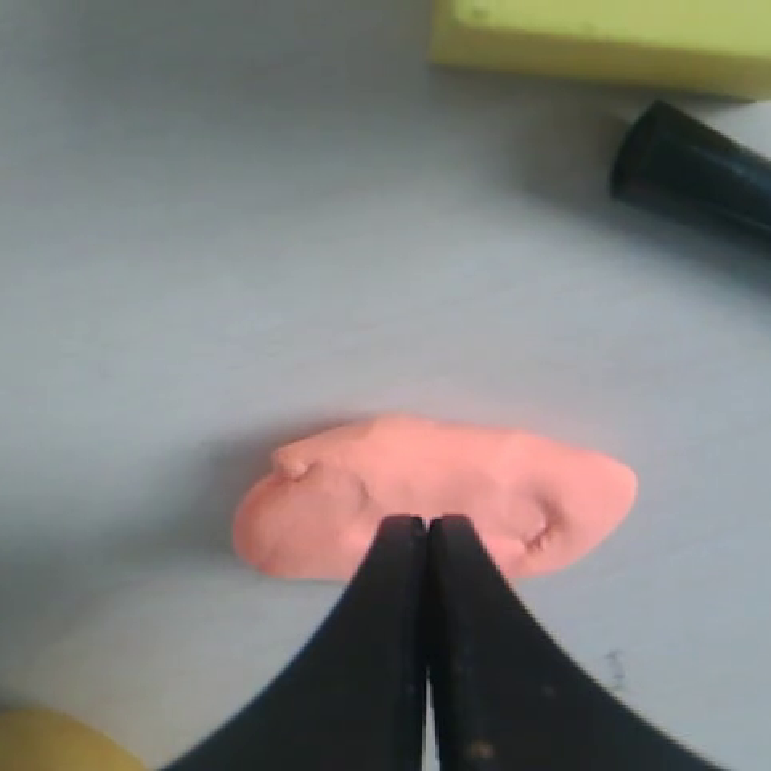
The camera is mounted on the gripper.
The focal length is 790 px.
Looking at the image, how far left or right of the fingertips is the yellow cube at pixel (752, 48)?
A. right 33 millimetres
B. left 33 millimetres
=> A. right 33 millimetres
